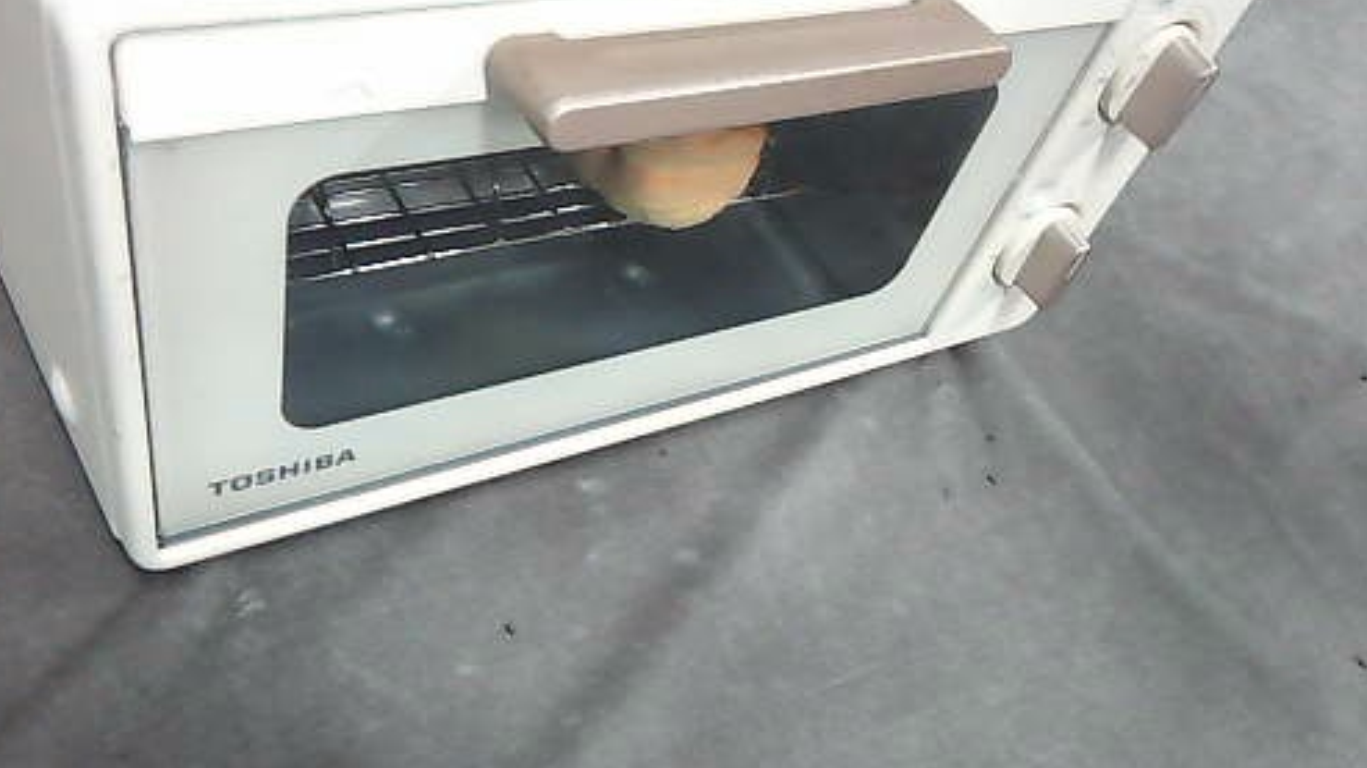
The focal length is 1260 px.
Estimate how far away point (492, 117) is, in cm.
28.5
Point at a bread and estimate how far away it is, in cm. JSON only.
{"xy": [689, 173], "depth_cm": 36.2}
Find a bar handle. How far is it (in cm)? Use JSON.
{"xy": [744, 73], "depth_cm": 28.0}
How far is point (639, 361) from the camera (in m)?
0.408
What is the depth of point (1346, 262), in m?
0.687
